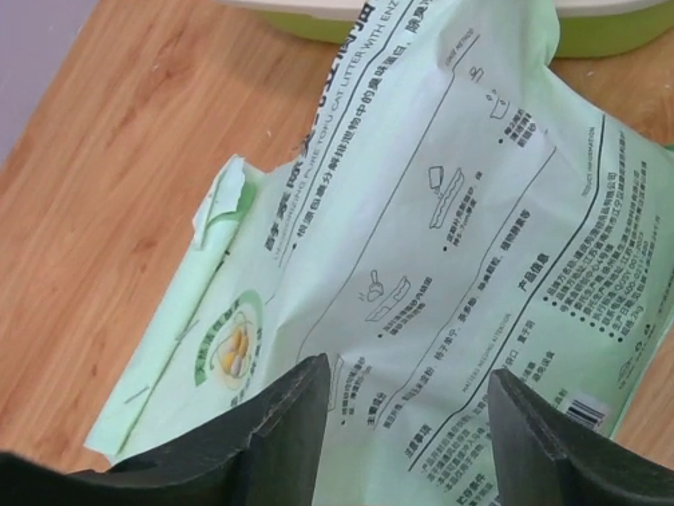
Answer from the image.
- Hooking the litter box @ (607, 19) and towing it rightward across the picture would take it which way, toward the centre or away from the centre?
- Away from the centre.
- If you stood beside the camera facing the same way as the lens, which side is the litter box @ (607, 19) on, left or right?
- Right.
